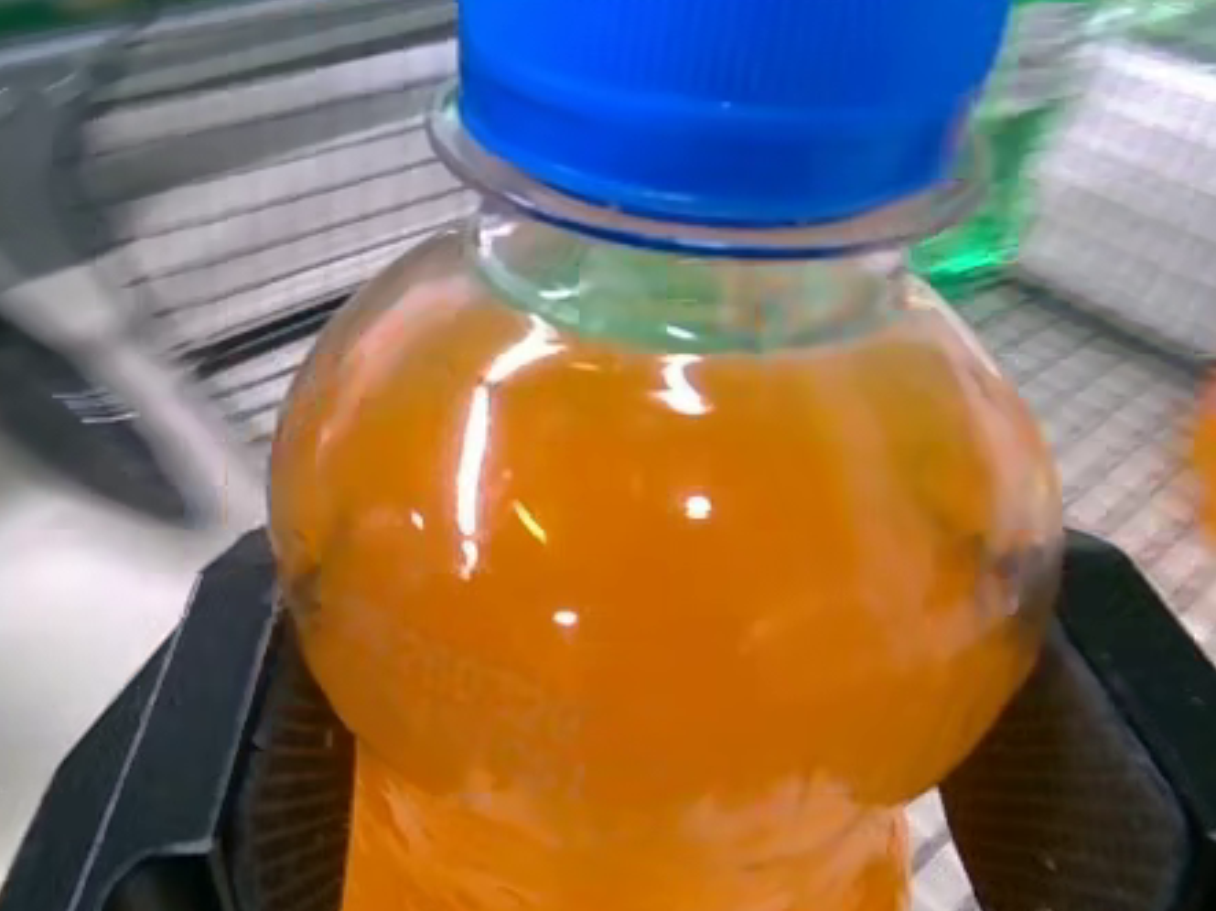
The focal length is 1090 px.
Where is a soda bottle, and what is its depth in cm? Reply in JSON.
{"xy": [668, 651], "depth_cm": 6.2}
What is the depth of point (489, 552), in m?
0.064
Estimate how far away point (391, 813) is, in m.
0.084
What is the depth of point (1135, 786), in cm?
6.2
